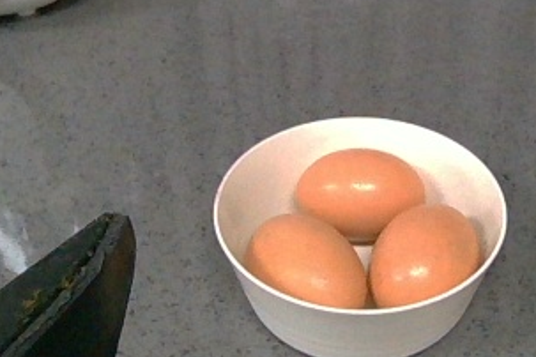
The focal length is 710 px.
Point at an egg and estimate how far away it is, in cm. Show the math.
Pixel: (427, 251)
Endpoints: (369, 270), (477, 234)
Size in the image = √((477 − 369)² + (270 − 234)²) = 114 px
Actual size ≈ 4.5 cm
Depth = focal length × actual size ÷ size in the image = 710 × 4.5 ÷ 114 = 28.0 cm
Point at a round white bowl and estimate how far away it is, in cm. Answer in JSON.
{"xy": [257, 188], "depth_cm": 31.6}
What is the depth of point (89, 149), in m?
0.400
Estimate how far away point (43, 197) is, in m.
0.363
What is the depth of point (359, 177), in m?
0.308
